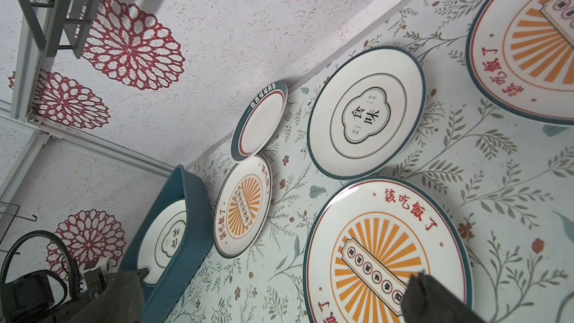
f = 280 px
If the robot was trying to centre the thin-ringed plate located at x=382, y=235, did its aim overshoot to the right? -> no
Which way must the camera pan, left or right, for the ringed plate located at x=573, y=51 to leave the frame without ever passing the middle? -> left
To push the ringed plate located at x=573, y=51 off the farther of the photo's left and right edges, which side of it do I poke, right or left? -> right
